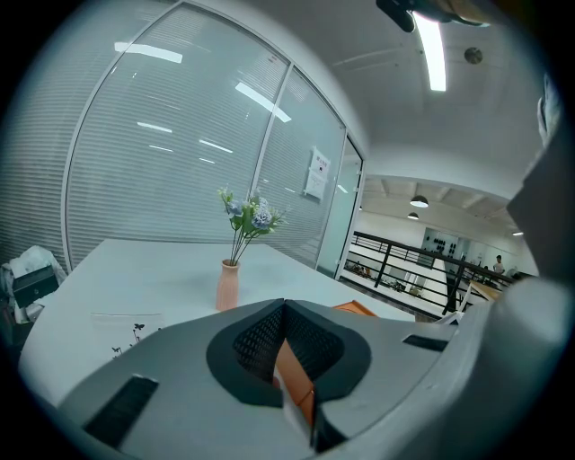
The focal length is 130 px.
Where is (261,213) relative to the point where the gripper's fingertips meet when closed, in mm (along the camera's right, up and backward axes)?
(-63, 88, -169)

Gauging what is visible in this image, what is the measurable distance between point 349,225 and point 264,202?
2533 millimetres

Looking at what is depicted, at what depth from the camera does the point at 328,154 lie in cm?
147.8

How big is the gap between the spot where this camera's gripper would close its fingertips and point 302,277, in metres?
0.532

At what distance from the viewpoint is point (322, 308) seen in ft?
0.271

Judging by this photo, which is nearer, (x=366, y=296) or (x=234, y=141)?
(x=366, y=296)

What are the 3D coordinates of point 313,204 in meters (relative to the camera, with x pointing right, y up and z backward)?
(0.276, 0.281, -1.469)

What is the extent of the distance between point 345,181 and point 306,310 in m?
2.360

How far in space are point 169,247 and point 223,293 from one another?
49.9 cm

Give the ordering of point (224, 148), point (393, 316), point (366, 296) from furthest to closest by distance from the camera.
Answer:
1. point (224, 148)
2. point (366, 296)
3. point (393, 316)

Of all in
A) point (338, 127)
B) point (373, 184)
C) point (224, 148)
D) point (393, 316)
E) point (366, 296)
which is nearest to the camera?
point (393, 316)

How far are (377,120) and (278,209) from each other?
3311 mm

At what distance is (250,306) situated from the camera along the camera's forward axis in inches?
3.31

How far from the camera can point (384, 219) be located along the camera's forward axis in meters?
3.551

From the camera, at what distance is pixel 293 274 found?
2.033 feet

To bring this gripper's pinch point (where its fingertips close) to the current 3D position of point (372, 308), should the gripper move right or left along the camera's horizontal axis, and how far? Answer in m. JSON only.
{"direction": "right", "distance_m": 0.317}

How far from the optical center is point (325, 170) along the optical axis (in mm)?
1496

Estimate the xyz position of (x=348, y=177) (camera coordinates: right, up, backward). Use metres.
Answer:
(1.021, 0.893, -2.116)

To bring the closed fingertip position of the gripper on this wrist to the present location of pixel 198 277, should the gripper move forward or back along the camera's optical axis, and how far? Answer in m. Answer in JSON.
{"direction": "forward", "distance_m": 0.300}

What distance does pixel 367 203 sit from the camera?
3944 mm

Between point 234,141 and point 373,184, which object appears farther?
point 373,184

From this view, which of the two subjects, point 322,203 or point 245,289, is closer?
point 245,289

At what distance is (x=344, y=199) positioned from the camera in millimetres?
2162

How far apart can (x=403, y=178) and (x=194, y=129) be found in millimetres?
3097

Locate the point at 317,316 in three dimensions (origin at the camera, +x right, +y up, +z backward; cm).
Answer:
(1.7, -5.1, -7.0)

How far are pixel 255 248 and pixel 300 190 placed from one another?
717mm

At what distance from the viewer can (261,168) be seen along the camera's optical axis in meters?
0.921
